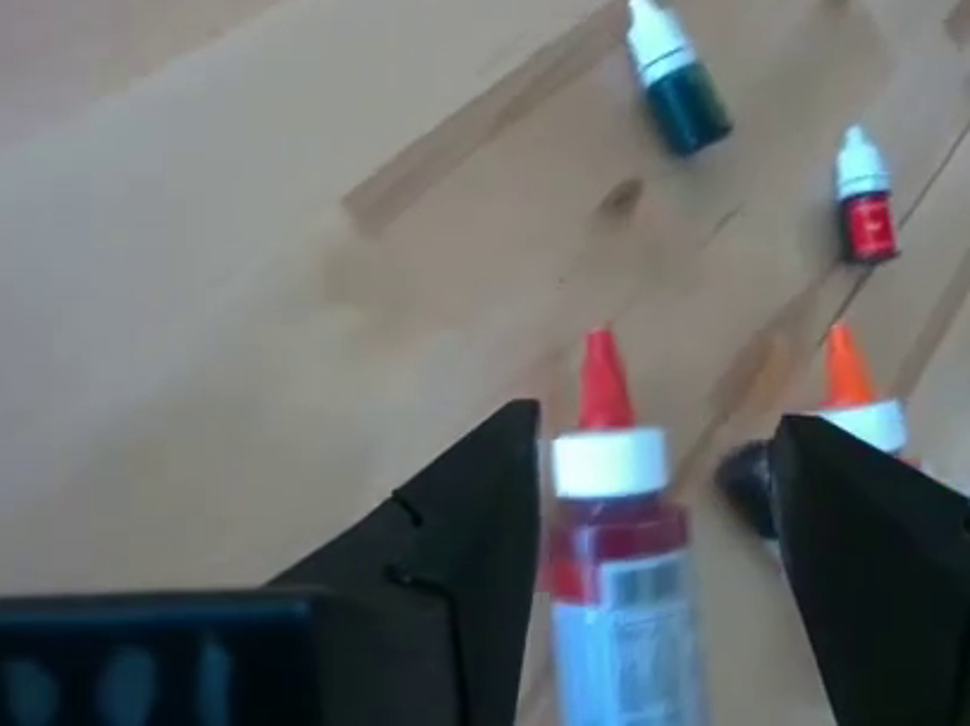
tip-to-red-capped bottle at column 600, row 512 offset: left: 9 mm / down: 45 mm / forward: 48 mm
